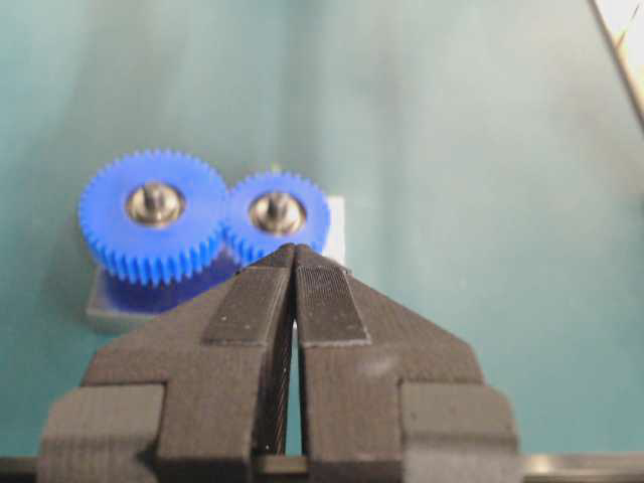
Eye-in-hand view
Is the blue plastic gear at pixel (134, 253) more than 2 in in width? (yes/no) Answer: yes
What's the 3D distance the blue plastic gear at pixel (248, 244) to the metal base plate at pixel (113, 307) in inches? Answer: 3.5 in
